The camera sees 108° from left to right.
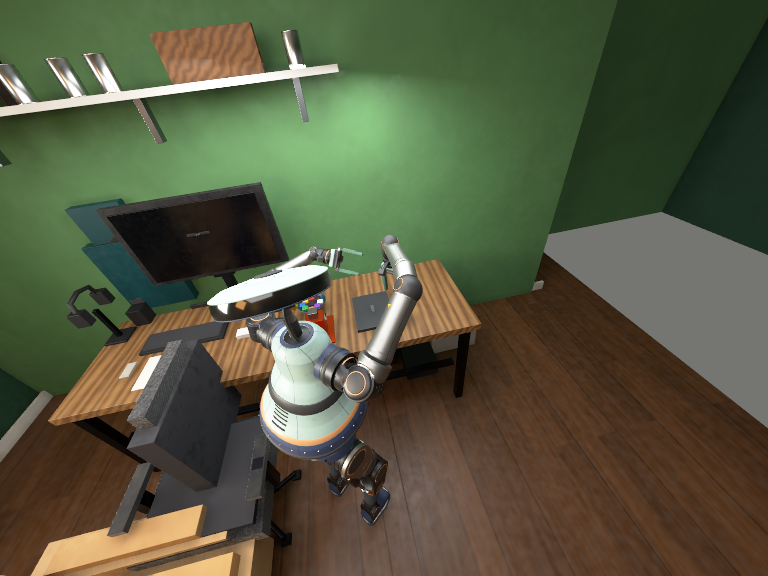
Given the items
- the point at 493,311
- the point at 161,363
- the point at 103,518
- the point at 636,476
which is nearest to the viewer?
the point at 161,363

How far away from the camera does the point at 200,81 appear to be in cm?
121.9

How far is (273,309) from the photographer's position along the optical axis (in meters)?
0.565

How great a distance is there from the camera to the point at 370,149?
1756 mm

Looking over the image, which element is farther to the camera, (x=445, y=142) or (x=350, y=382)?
(x=445, y=142)

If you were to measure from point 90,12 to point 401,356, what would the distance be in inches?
98.79

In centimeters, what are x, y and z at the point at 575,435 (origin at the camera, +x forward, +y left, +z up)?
(178.7, -121.8, -93.8)

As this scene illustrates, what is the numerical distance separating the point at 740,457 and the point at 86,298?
4.247m

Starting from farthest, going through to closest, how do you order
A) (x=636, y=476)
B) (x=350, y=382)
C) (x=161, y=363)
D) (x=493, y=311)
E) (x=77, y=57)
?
1. (x=493, y=311)
2. (x=636, y=476)
3. (x=77, y=57)
4. (x=161, y=363)
5. (x=350, y=382)

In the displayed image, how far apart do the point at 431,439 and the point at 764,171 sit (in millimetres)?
4252

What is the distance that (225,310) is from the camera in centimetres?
56.4

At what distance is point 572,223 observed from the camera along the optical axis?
363.8 cm

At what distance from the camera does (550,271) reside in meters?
3.079

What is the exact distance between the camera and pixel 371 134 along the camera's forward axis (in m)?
1.706

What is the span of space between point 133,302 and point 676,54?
5.048 m

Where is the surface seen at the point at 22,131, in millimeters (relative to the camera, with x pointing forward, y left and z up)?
(1394, 1793, 776)

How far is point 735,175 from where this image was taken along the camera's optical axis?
9.986 feet

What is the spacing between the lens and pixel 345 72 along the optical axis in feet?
4.932

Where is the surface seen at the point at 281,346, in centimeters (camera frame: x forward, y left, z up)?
(82.3, 30.0, -17.1)

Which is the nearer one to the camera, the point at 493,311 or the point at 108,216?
the point at 108,216

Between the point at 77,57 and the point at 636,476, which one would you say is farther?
the point at 636,476

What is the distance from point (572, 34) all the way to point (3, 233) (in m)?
3.481

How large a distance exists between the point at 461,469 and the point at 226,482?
50.35 inches
